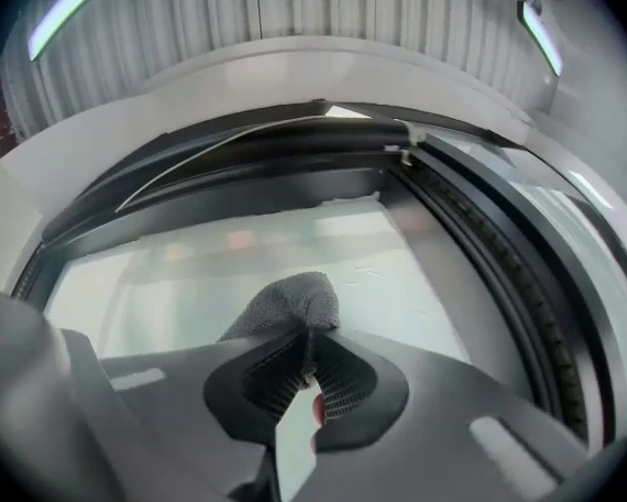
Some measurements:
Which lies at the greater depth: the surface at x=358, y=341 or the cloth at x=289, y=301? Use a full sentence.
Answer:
Of the surface at x=358, y=341 and the cloth at x=289, y=301, the camera is farther from the cloth at x=289, y=301.
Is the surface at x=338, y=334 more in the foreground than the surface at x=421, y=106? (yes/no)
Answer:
Yes
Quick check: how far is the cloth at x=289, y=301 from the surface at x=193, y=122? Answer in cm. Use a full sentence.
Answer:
The cloth at x=289, y=301 and the surface at x=193, y=122 are 115.0 cm apart.
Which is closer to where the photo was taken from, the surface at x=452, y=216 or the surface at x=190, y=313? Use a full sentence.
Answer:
Of the surface at x=452, y=216 and the surface at x=190, y=313, the shallower in depth is the surface at x=452, y=216.
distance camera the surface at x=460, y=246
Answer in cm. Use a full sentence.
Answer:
From the lens, the surface at x=460, y=246 is about 12.3 cm away.
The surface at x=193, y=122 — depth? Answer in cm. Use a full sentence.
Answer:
The camera sees the surface at x=193, y=122 at a depth of 67.1 cm.
